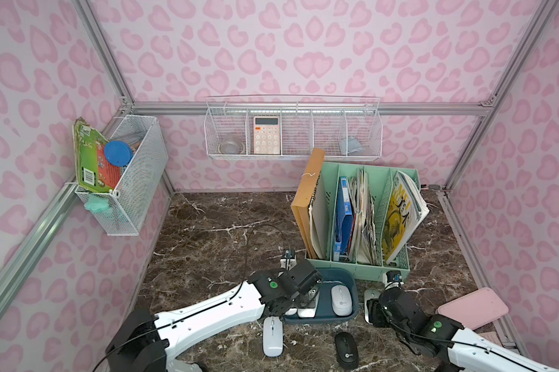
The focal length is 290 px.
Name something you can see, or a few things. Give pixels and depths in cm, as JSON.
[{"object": "black computer mouse", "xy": [347, 353], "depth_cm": 79.4}, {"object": "green packaged card", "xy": [94, 172], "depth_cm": 70.5}, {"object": "clear tape roll", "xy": [227, 147], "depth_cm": 98.6}, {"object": "white mesh side basket", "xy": [123, 210], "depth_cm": 73.7}, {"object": "blue round lid", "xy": [118, 153], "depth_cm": 76.1}, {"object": "blue folder", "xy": [344, 220], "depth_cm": 86.9}]
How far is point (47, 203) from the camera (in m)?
0.664
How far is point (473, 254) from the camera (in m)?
1.062
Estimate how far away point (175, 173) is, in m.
1.196
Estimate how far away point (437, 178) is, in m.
1.235
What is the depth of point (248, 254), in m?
1.032
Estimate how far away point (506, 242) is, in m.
0.952
